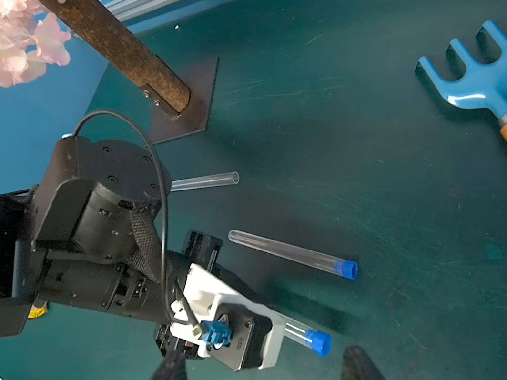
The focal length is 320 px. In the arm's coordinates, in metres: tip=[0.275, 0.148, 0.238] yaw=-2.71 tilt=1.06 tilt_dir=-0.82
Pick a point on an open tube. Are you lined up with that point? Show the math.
Open tube: pixel (207, 181)
Spot straight below the gripper: (390, 378)
Offset right in the image ≈ -0.207 m
Offset up in the image ≈ 0.233 m
Image right, in the arm's axes = (cos(yaw), sin(yaw)) = (cos(-2.71), sin(-2.71)) = (-0.908, -0.418)
Image up, in the arm's axes = (-sin(yaw), cos(yaw)) = (0.418, -0.908)
Move = offset right × image right + offset up × image up = -0.207 × (-0.908, -0.418) + 0.233 × (0.418, -0.908) = (0.285, -0.125) m
Target = tip + move = (0.275, 0.148) + (0.285, -0.125) = (0.560, 0.023) m
Distance to move = √(0.285² + (-0.125)²) = 0.311 m
Lined up (within 0.02 m)? 0.311 ≥ 0.02, so no
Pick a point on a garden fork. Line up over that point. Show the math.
Garden fork: pixel (491, 89)
Spot straight below the gripper: (390, 378)
Offset right in the image ≈ 0.134 m
Offset up in the image ≈ 0.218 m
Image right, in the arm's axes = (cos(yaw), sin(yaw)) = (cos(-2.71), sin(-2.71)) = (-0.908, -0.418)
Image up, in the arm's axes = (-sin(yaw), cos(yaw)) = (0.418, -0.908)
Move = offset right × image right + offset up × image up = 0.134 × (-0.908, -0.418) + 0.218 × (0.418, -0.908) = (-0.031, -0.254) m
Target = tip + move = (0.275, 0.148) + (-0.031, -0.254) = (0.244, -0.106) m
Distance to move = √((-0.031)² + (-0.254)²) = 0.256 m
Lined up already (within 0.02 m)? 0.256 ≥ 0.02, so no
